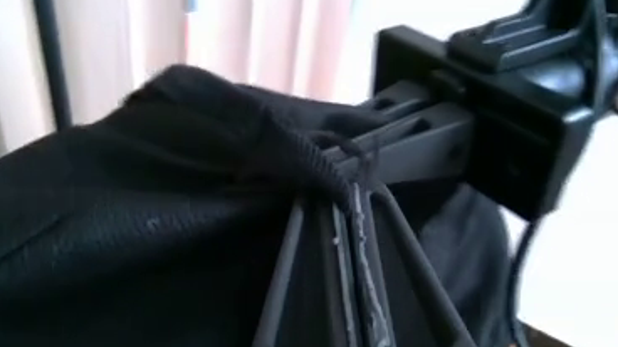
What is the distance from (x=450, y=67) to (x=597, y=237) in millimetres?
1264

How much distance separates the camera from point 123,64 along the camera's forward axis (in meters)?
0.823

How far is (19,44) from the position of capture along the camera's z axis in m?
0.678

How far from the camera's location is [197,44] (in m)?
0.936

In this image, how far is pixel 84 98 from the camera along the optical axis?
0.784 m

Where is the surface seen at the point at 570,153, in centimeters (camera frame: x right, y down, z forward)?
(11.1, -0.8, 23.4)

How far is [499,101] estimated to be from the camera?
25.1 centimetres

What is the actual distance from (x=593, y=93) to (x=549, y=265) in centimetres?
129.8

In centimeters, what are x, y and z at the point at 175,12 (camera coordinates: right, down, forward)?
(-20.6, -24.8, 85.8)

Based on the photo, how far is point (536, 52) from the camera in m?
0.273

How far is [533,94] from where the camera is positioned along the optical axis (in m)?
0.245

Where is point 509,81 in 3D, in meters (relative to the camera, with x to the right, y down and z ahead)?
(0.092, -0.042, 0.255)

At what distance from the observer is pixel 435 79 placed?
27.0cm

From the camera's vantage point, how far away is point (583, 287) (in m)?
1.412

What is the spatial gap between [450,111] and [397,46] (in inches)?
2.21
